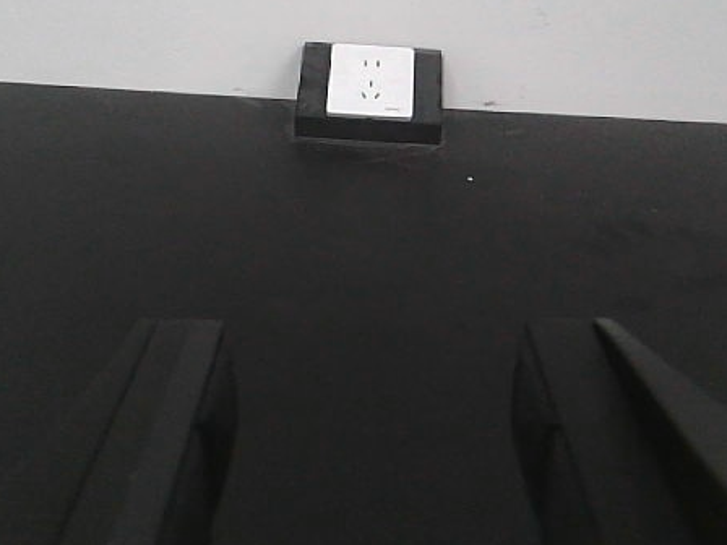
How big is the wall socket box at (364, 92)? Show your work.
Real size ≈ 14.3 cm
Endpoints: (298, 89), (439, 97)
Apparent size = sqrt((439 - 298)^2 + (97 - 89)^2) = 141 px
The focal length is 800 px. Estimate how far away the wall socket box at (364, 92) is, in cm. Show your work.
Distance = focal length * real size / apparent size = 800 * 14.3 / 141 = 81.1 cm
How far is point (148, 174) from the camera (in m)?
0.723
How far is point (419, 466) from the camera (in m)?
0.453
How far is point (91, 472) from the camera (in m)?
0.082
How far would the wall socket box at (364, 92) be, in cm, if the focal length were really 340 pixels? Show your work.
Distance = focal length * real size / apparent size = 340 * 14.3 / 141 = 34.5 cm
